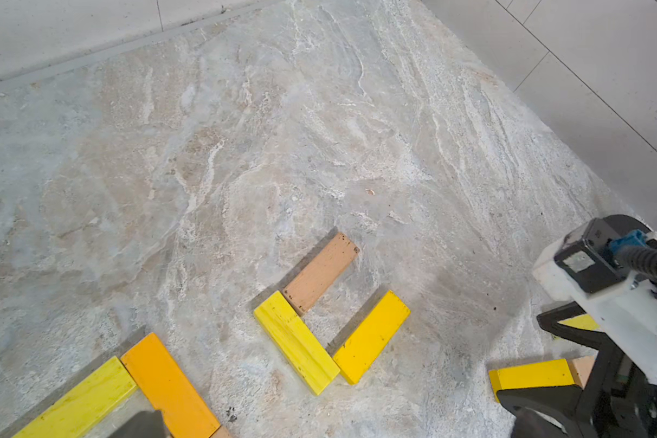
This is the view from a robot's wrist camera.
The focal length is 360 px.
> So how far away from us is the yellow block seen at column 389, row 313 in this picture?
14.0 inches or so.
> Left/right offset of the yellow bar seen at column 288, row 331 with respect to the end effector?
1.7 inches to the left.
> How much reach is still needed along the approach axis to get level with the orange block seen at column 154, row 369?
Still 5.5 inches.
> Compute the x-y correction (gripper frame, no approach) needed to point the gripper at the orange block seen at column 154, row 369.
To line the gripper up with the orange block seen at column 154, row 369 in its own frame, it should move 5.6 inches to the left and 5.5 inches down.
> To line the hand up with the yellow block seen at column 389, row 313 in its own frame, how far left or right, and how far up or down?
The alignment correction needed for the yellow block seen at column 389, row 313 in gripper coordinates is 2.0 inches to the right and 6.0 inches down.
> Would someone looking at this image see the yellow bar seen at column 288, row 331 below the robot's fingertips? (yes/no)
No.
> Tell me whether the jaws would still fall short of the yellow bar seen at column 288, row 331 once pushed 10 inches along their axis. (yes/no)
no
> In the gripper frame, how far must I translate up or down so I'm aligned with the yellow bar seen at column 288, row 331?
The up/down move of the end effector in its own frame that lines it up with the yellow bar seen at column 288, row 331 is 5.7 inches down.
